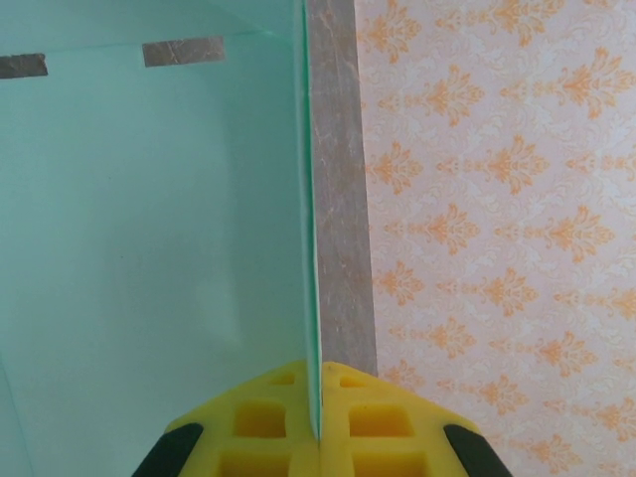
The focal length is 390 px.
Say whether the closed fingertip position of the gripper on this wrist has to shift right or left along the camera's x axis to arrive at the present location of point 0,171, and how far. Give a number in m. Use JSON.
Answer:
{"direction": "left", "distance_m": 0.103}

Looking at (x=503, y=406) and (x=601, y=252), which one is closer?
(x=601, y=252)

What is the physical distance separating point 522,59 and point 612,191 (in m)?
0.154

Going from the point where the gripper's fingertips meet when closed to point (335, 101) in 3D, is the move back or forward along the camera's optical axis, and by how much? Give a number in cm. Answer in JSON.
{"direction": "forward", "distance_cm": 27.2}

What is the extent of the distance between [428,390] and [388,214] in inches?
9.79

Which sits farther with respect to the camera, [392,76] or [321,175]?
[392,76]

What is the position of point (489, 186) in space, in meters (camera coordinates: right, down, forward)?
(0.178, -0.052, 0.412)

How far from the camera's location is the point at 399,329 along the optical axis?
508 millimetres

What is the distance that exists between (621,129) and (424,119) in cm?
17.8

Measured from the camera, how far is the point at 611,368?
42.0cm

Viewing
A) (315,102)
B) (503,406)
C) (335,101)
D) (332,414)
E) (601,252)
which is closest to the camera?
(332,414)

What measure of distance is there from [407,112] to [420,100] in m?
0.018

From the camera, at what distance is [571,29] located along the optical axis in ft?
1.130

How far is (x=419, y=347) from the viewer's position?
50.5 centimetres

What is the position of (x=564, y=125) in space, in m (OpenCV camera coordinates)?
(0.233, -0.105, 0.368)

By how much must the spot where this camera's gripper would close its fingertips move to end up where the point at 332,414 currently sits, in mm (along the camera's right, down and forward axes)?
(1, -4, -26)

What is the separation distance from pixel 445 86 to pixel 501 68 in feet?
0.175

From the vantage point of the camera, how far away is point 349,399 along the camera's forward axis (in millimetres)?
73

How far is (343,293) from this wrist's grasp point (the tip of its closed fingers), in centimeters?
31.5

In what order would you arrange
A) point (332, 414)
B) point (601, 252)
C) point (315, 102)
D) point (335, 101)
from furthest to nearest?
point (601, 252) > point (335, 101) > point (315, 102) > point (332, 414)

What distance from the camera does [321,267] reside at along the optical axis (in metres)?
0.352

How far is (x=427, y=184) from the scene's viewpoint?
0.436 meters

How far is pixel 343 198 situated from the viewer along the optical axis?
1.296 feet

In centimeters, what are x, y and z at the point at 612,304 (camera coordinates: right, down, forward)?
(30.2, 7.2, 40.0)

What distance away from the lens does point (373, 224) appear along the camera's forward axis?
47.6cm

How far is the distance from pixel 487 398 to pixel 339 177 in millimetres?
346

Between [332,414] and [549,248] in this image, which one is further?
[549,248]
